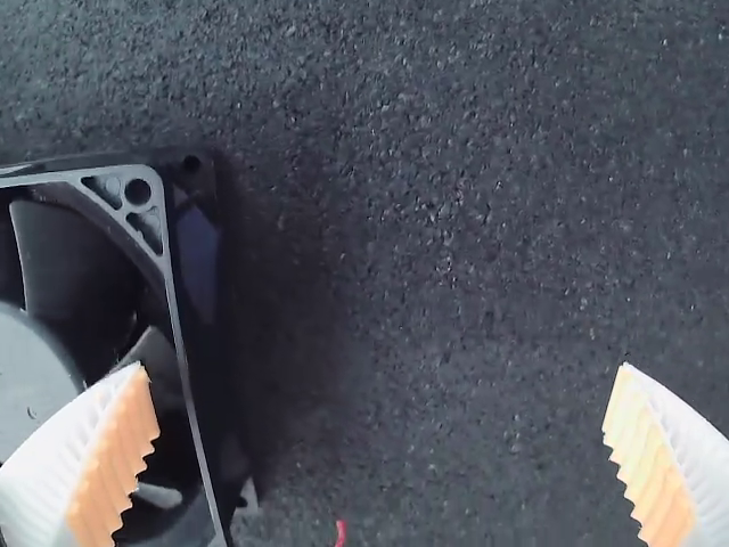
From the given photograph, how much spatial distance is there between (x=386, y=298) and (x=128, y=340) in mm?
53

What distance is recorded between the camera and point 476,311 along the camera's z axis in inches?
5.13

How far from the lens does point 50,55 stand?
0.378 ft

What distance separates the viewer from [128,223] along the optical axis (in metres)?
0.093

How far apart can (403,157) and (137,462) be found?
78 mm

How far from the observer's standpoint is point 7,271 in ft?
0.344

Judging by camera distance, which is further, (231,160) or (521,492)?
(521,492)

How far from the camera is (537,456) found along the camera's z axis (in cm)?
14.1

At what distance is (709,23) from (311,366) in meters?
0.120

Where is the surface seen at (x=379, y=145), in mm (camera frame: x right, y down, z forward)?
(1, -28, 121)

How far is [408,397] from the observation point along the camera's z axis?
0.137 metres

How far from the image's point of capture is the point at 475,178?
12.2 cm

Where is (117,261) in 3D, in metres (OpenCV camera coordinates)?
(-0.046, -0.005, 0.105)

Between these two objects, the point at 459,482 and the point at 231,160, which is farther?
the point at 459,482

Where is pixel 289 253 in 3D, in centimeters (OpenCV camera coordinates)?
(-1.7, -0.7, 12.8)

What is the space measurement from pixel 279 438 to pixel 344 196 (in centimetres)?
5.8

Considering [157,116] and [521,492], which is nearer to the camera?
[157,116]

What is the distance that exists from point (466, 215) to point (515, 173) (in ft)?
0.043

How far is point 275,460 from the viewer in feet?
0.471

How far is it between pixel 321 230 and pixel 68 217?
52 mm

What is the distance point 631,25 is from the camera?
111mm
